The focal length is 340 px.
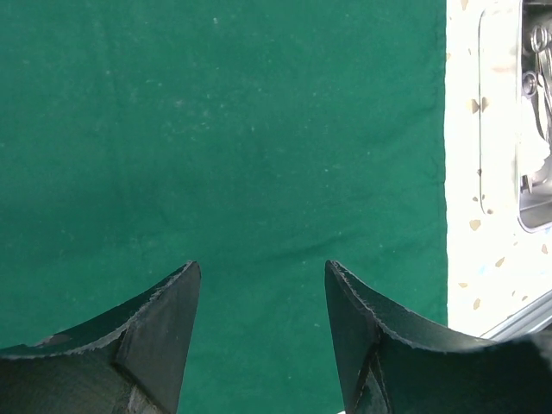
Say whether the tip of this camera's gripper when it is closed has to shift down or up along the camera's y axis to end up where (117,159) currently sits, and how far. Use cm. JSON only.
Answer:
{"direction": "up", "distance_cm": 5.9}

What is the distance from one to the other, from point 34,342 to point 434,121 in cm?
37.3

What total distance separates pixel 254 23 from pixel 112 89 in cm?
11.2

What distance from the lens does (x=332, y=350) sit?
0.32 m

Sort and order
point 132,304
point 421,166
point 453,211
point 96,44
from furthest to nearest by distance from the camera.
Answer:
point 453,211 → point 421,166 → point 96,44 → point 132,304

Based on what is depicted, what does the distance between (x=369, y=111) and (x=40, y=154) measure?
0.25 m

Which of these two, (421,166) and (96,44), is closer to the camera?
(96,44)

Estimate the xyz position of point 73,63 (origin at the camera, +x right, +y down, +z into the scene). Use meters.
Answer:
(-0.131, -0.093, 0.210)

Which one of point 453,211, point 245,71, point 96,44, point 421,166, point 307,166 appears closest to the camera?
point 96,44

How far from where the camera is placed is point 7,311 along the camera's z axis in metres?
0.22

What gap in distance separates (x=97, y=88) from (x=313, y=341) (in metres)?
0.27

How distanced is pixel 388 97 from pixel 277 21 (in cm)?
11.7

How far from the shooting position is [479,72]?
0.34 meters

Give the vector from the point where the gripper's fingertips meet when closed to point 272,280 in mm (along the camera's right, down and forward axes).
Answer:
(0, 35, 136)

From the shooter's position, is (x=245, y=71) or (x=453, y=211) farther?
(x=453, y=211)

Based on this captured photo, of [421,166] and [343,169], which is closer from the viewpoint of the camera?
[343,169]

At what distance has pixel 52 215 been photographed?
0.22 m

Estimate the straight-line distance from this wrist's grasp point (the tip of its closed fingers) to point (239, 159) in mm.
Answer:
129

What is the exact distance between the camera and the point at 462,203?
1.178 feet

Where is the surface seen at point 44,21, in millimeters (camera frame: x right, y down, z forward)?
(-144, -114, 202)

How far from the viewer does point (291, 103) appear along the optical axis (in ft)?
0.88

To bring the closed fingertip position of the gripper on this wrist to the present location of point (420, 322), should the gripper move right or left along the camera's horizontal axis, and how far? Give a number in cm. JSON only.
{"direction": "right", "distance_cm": 4.2}

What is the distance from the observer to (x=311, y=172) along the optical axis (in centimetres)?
28.3

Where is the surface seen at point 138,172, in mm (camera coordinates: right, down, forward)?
(-100, -26, 233)

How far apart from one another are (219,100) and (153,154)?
0.202ft

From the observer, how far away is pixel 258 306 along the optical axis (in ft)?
0.93

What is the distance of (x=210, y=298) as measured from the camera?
0.27 meters
